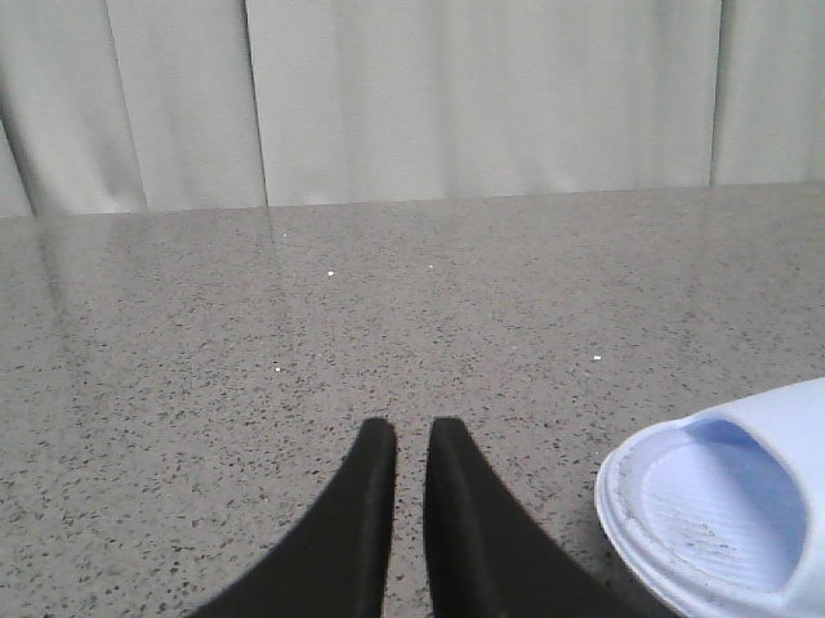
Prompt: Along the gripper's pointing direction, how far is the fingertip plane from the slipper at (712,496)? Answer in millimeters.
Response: It's 69 mm.

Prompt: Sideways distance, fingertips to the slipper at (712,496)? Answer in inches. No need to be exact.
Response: Roughly 4 in to the right.

